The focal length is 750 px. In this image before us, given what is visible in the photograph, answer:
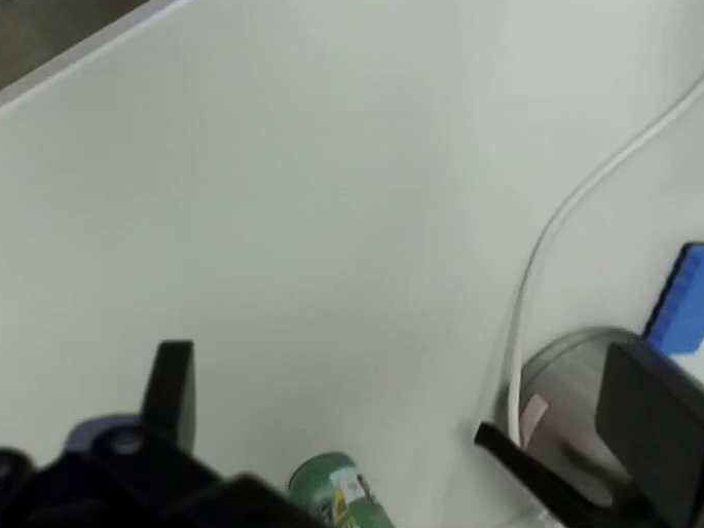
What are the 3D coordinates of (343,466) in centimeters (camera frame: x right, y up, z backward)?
(-0.8, -17.5, -64.9)

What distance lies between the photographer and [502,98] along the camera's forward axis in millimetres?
551

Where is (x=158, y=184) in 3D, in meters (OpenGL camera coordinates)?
(-0.122, 0.050, -0.465)

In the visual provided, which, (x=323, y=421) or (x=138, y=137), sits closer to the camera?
(x=138, y=137)

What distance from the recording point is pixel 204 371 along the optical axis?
0.552 metres

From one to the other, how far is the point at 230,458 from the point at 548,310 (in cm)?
30.1

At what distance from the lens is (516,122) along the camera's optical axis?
0.566 meters

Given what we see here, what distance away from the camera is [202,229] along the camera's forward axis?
49.4 centimetres

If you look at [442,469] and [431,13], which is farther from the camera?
[442,469]

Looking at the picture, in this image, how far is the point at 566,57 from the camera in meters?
0.557

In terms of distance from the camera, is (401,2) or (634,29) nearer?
(401,2)

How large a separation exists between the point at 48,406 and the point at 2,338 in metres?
0.066

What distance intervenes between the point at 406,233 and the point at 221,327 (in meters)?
0.154

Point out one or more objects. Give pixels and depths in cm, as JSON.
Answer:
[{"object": "spray can", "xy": [338, 494], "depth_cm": 62.3}]

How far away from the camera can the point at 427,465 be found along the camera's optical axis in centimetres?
71.0

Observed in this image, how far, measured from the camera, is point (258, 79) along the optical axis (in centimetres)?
46.2

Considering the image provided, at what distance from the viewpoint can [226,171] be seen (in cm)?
48.1

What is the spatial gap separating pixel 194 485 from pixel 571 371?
63.1 cm
